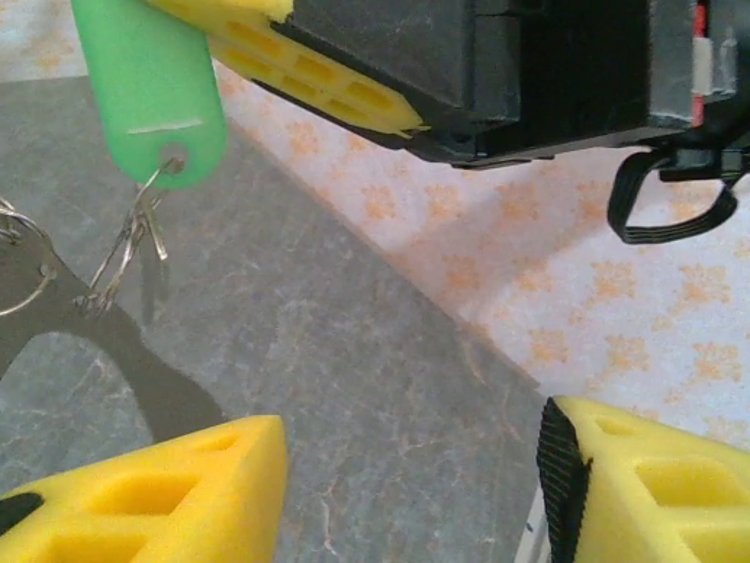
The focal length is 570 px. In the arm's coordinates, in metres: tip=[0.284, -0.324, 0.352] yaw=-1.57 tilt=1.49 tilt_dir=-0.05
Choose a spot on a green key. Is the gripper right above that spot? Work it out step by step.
Green key: at (154, 83)
Spot straight below the gripper: below the image
Gap right in the image: about -0.065 m
Gap up in the image: about 0.039 m
Image right, in the arm's axes = (cos(yaw), sin(yaw)) = (cos(-1.57), sin(-1.57)) = (0.001, -1.000)
Image up, in the arm's axes = (-sin(yaw), cos(yaw)) = (1.000, 0.001)
Move = gap right * image right + gap up * image up = -0.065 * (0.001, -1.000) + 0.039 * (1.000, 0.001) = (0.039, 0.065) m
Goal = tip + move = (0.284, -0.324) + (0.039, 0.065) = (0.323, -0.259) m
Length of the move = sqrt(0.039^2 + 0.065^2) = 0.076 m
Lined up (within 0.02 m)? 0.076 >= 0.02, so no
